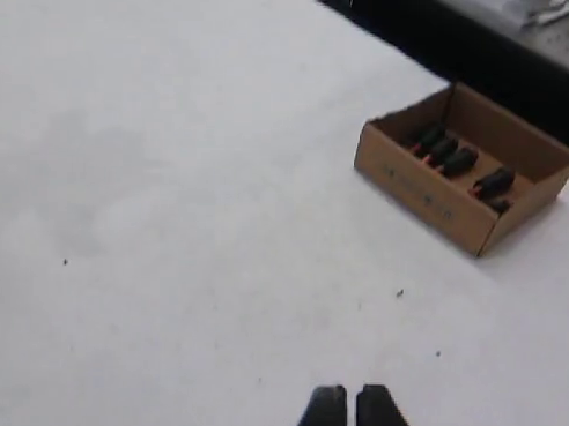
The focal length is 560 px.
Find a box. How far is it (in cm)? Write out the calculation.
Position in the image: (420, 191)
Edge pixels: (388, 114), (537, 213)
Span in pixels = sqrt((537 - 388)**2 + (213 - 114)**2) = 179 px
Physical span ~ 16.6 cm
Depth = focal length * physical span / span in pixels = 560 * 16.6 / 179 = 51.9 cm
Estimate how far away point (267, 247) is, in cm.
44.1
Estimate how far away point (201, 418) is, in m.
0.339
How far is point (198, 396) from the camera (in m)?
0.348
